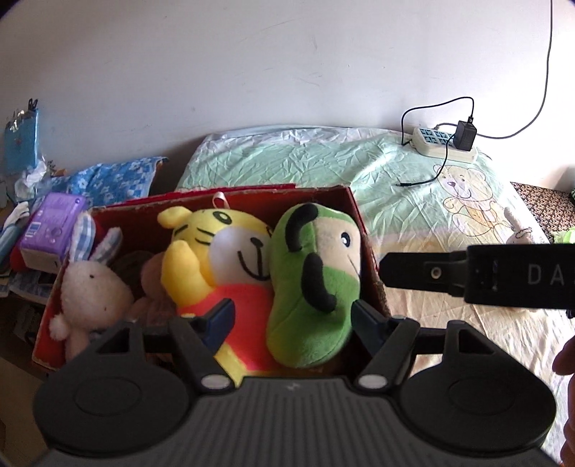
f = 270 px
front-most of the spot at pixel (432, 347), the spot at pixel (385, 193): The spot at pixel (432, 347).
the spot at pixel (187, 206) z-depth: 24.5 cm.
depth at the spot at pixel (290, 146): 55.8 cm.
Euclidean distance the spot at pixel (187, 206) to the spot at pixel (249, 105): 42.9 cm.
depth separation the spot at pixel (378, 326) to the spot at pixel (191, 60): 36.8 cm.
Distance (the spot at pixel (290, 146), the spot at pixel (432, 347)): 53.6 cm.
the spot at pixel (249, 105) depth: 56.8 cm.
